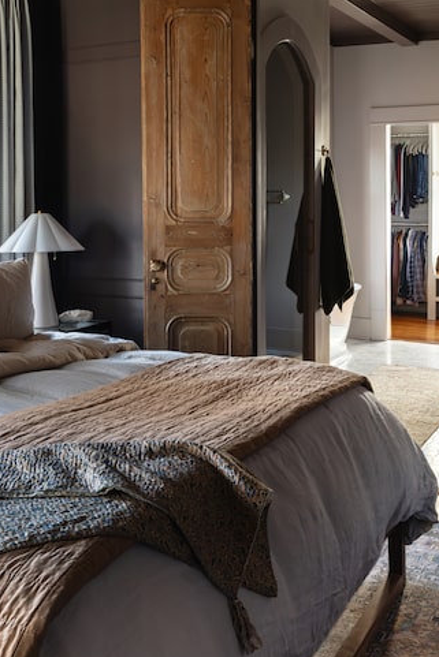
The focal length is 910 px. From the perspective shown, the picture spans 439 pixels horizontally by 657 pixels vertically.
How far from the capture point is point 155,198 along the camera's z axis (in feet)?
15.2

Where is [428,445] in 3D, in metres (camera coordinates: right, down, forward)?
(1.13, 0.63, 4.97)

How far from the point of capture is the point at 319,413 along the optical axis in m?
2.64

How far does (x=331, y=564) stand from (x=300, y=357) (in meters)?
3.70

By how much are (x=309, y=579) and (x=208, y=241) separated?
2664mm

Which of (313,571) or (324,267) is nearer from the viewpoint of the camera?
(313,571)

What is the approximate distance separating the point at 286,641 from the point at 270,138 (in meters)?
4.27

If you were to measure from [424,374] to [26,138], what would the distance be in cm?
356

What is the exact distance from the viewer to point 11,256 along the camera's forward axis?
15.7ft

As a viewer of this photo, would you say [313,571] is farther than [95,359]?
No

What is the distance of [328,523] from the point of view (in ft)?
7.69

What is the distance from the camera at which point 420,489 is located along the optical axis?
302cm

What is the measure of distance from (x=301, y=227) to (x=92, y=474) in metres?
4.20

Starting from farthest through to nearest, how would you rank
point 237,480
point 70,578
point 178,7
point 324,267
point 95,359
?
point 324,267 > point 178,7 > point 95,359 > point 237,480 > point 70,578

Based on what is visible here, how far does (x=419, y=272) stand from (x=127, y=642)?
878cm

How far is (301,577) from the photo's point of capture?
2.14 meters

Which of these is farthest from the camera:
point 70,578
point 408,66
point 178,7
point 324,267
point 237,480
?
point 408,66

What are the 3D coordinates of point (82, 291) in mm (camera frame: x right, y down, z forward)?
(-792, -214, 5234)

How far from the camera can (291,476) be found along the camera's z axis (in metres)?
2.31

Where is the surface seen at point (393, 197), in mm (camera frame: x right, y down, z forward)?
(1944, -1470, 10133)

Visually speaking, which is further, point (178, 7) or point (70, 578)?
point (178, 7)

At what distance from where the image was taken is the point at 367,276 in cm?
866

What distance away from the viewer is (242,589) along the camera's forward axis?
6.17 feet
